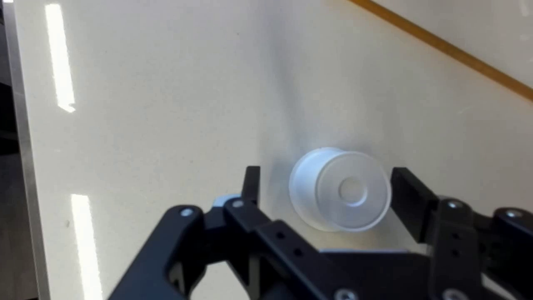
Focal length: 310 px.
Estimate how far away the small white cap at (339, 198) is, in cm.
14.5
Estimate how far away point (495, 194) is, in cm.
19.8
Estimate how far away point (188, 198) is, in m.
0.184
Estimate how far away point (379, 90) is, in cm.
19.7
